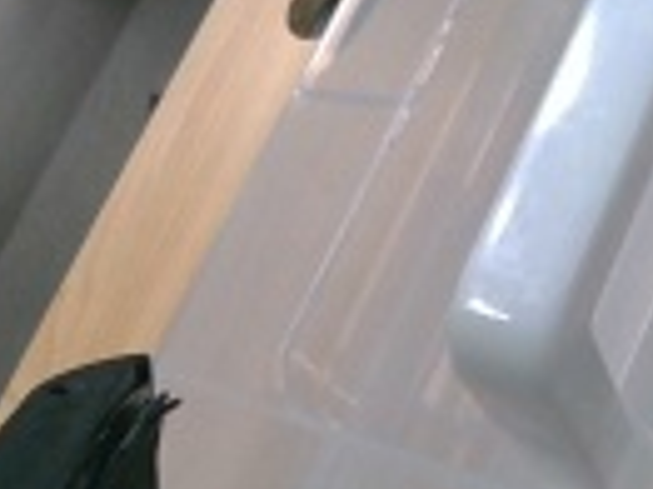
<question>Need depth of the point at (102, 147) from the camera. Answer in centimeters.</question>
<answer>Close to 173.3cm.</answer>
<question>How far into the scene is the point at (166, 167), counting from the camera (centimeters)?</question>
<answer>The depth is 55.2cm.</answer>
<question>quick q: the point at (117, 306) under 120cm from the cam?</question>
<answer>Yes</answer>
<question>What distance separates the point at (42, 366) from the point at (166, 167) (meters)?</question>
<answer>roughly 0.117m</answer>
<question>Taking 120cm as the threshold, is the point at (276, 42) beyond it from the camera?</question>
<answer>No</answer>
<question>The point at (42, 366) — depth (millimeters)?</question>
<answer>The point at (42, 366) sits about 529mm away.</answer>
